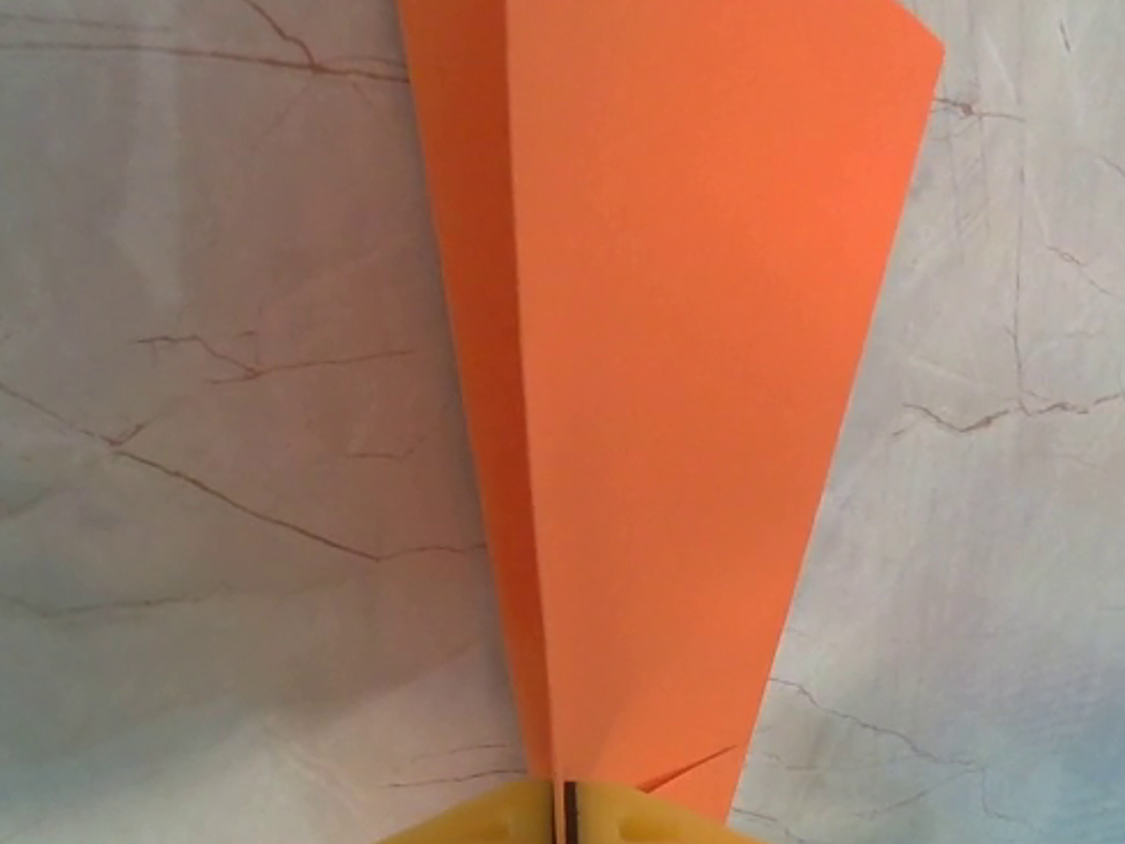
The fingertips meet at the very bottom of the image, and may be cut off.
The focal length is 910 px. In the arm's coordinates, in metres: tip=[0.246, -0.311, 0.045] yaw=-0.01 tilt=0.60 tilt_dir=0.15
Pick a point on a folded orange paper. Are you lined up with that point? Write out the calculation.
Folded orange paper: at (666, 396)
Going straight down, the gripper lands at: (441, 704)
Error right in the picture ≈ 0.033 m
Error up in the picture ≈ 0.036 m
Picture right, in the arm's axes = (cos(yaw), sin(yaw)) = (cos(-0.01), sin(-0.01)) = (1.000, -0.010)
Picture up, in the arm's axes = (-sin(yaw), cos(yaw)) = (0.010, 1.000)
Move = error right × picture right + error up × picture up = 0.033 × (1.000, -0.010) + 0.036 × (0.010, 1.000) = (0.033, 0.036) m
Target = tip + move = (0.246, -0.311) + (0.033, 0.036) = (0.279, -0.275) m
Length of the move = √(0.033² + 0.036²) = 0.049 m
Lined up (within 0.02 m)? 0.049 ≥ 0.02, so no
